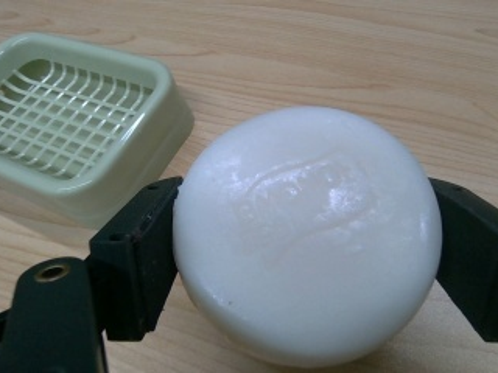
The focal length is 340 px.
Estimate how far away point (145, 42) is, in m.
0.235
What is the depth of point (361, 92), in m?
0.191
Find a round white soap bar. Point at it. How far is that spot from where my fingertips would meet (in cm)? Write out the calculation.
Where the fingertips would meet: pixel (298, 212), depth ≈ 11.2 cm
Round white soap bar: pixel (307, 227), depth ≈ 7.6 cm
Forward = object depth − fingertip depth = 7.6 − 11.2 = -3.6 cm
Right of the fingertips ≈ -0.1 cm
Down from the fingertips ≈ 0.1 cm
Total distance = √(forward² + right² + down²) = √((-3.6)² + (-0.1)² + 0.1²) = 3.6 cm
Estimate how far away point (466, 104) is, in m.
0.180
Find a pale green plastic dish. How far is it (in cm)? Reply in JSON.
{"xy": [69, 120], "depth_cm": 18.1}
